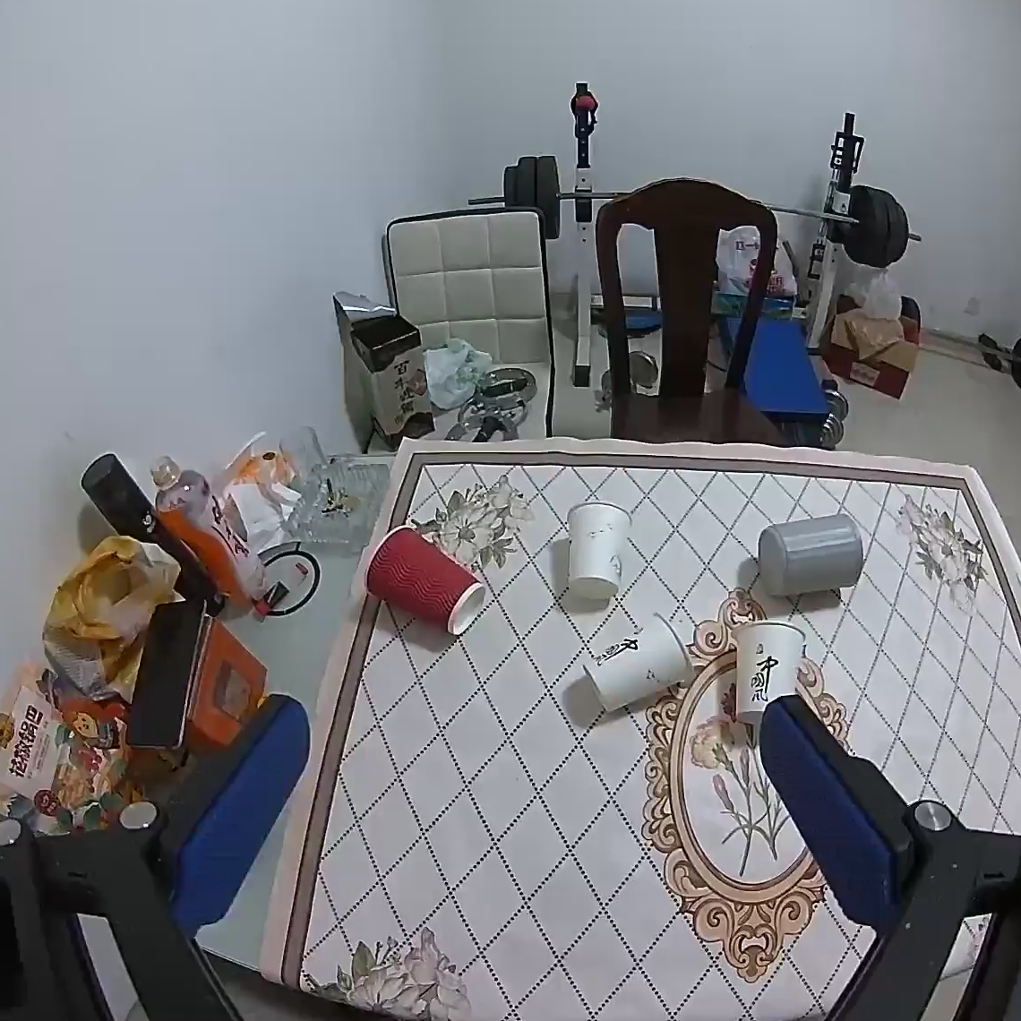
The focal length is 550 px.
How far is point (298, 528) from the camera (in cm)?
67.8
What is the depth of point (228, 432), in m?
0.736
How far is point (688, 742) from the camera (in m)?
0.486
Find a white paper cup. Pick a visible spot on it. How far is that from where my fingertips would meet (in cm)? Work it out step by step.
Where the fingertips would meet: pixel (529, 680), depth ≈ 13.1 cm
White paper cup: pixel (643, 664), depth ≈ 48.2 cm
Ahead = object depth - fingertip depth = 48.2 - 13.1 = 35.1 cm
Right of the fingertips ≈ 10.2 cm
Down from the fingertips ≈ 8.0 cm
Distance = sqrt(ahead^2 + right^2 + down^2) = sqrt(35.1^2 + 10.2^2 + 8.0^2) = 37.4 cm
